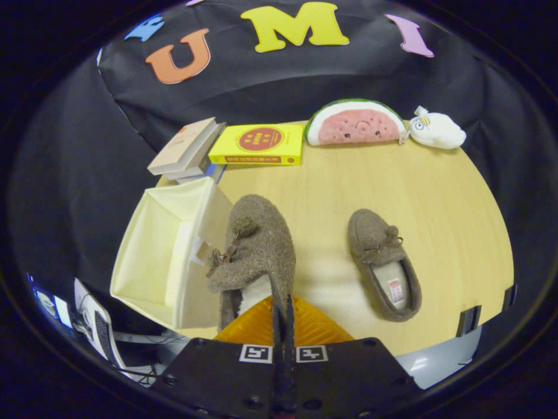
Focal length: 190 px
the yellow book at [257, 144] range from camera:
514 millimeters
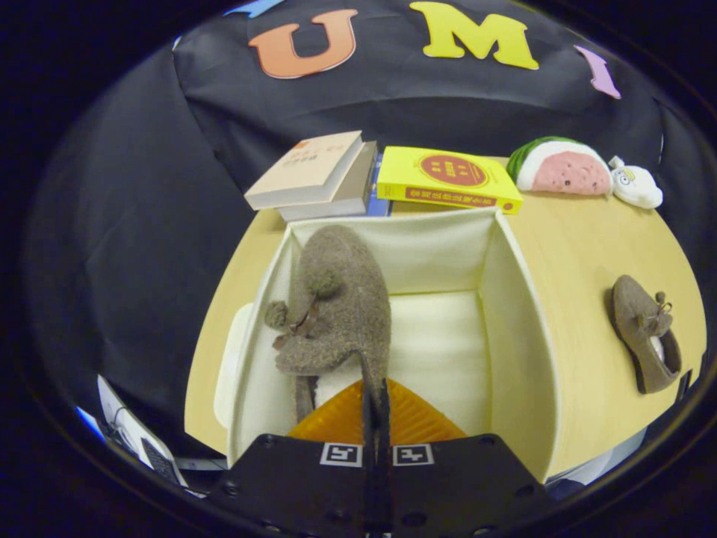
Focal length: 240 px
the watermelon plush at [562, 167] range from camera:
320 millimeters
